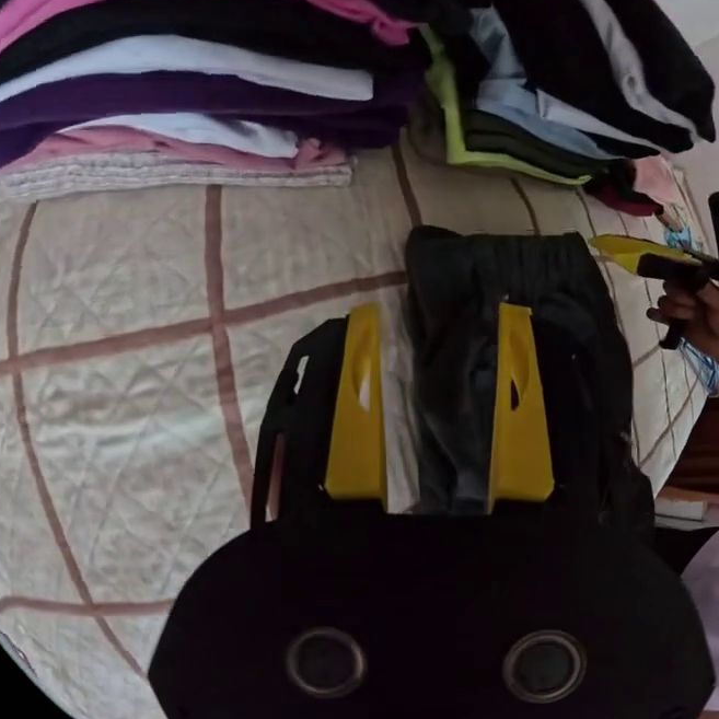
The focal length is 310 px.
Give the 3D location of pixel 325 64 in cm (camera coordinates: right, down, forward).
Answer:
(-3.2, -17.3, 13.0)

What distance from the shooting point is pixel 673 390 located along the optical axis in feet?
1.642

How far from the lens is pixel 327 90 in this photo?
0.151 meters

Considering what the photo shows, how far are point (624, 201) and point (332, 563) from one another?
2.512 feet

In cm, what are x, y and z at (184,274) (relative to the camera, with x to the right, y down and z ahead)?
(-14.7, -6.3, 22.9)

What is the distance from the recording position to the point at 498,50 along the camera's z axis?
0.147 m

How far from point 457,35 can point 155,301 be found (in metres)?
0.366

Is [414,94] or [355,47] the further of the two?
[414,94]

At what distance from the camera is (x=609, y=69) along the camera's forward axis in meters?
0.110

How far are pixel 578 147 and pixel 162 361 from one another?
494mm

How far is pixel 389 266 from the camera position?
0.944 ft

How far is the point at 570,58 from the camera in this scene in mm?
117

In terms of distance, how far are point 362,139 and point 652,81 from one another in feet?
0.859

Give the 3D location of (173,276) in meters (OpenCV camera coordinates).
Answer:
(-0.155, -0.061, 0.225)

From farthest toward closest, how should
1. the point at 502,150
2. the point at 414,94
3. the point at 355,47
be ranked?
the point at 502,150, the point at 414,94, the point at 355,47

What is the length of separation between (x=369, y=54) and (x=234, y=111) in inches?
3.68

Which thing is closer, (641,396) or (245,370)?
(245,370)

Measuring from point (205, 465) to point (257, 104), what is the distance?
258 mm

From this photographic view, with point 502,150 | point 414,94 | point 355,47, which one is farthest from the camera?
point 502,150

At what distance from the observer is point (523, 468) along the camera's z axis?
6.4 cm

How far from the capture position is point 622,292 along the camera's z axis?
0.440 metres

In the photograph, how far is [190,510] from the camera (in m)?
0.218

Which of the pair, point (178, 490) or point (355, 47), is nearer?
point (355, 47)
